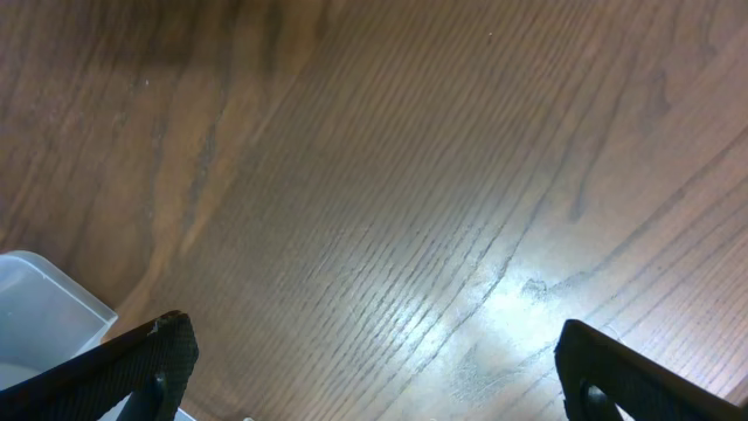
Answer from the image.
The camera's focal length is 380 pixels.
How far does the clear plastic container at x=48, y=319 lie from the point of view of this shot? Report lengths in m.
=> About 0.23 m.
